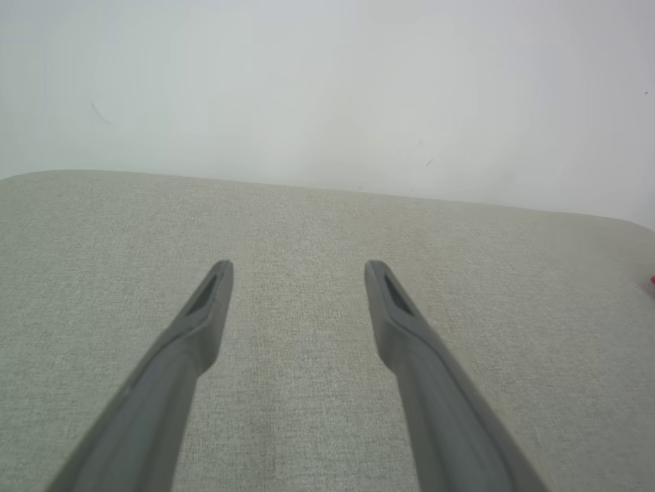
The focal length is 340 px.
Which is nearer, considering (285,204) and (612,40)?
(285,204)

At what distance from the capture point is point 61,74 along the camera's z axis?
42.8cm

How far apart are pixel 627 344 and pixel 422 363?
0.35 m

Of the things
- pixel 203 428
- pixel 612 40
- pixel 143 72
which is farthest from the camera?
pixel 612 40

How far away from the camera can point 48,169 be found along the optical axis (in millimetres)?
502

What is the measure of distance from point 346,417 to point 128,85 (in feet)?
1.73

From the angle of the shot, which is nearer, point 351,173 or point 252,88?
point 252,88

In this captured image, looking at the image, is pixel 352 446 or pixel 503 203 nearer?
pixel 352 446

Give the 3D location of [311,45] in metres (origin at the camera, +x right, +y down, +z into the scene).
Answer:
(-0.023, -0.294, 0.474)

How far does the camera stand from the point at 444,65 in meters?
0.53

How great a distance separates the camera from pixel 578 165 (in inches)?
27.58

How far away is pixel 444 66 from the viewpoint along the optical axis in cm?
53.1

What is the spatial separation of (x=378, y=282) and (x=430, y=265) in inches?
10.10

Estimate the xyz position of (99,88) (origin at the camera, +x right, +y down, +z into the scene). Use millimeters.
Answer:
(-339, -236, 449)

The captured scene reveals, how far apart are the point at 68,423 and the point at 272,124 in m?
0.47

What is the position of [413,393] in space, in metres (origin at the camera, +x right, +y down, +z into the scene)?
(0.018, 0.031, 0.071)

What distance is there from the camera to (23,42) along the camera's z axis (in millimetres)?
394

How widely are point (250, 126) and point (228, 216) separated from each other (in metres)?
0.25

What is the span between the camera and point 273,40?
18.11 inches

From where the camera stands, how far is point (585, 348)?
296 mm

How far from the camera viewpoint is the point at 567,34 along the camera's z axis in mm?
536

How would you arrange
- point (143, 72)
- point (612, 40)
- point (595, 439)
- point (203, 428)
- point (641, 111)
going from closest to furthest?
point (203, 428) → point (595, 439) → point (143, 72) → point (612, 40) → point (641, 111)

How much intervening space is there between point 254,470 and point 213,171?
48.7 centimetres
